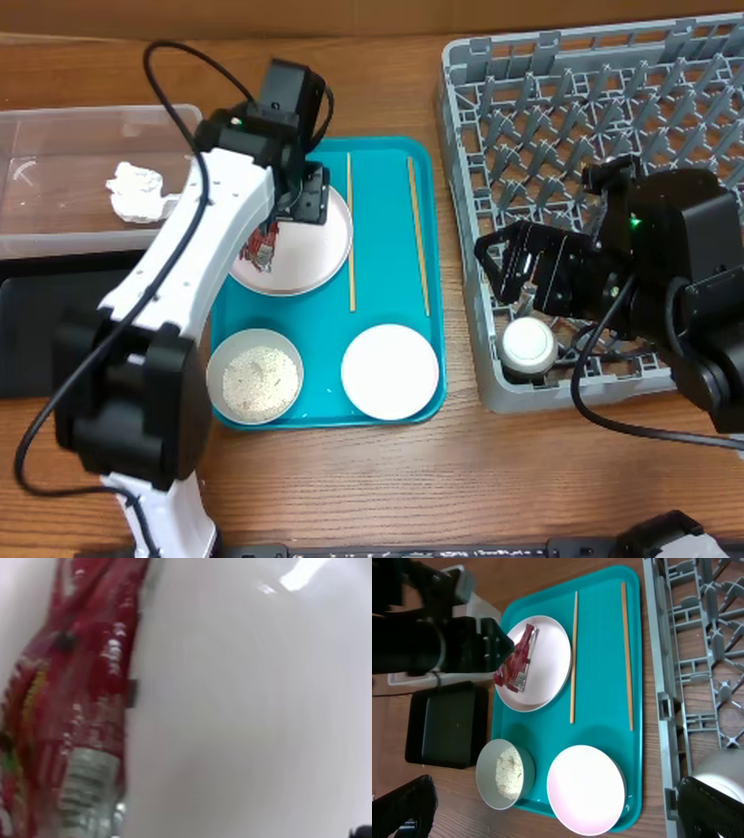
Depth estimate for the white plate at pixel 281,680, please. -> 196 mm
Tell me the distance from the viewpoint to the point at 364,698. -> 193 mm
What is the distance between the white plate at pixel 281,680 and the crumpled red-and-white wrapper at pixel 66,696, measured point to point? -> 71 mm
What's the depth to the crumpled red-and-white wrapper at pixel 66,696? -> 180 mm
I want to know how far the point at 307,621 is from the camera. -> 190 mm
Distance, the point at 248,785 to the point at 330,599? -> 69 mm
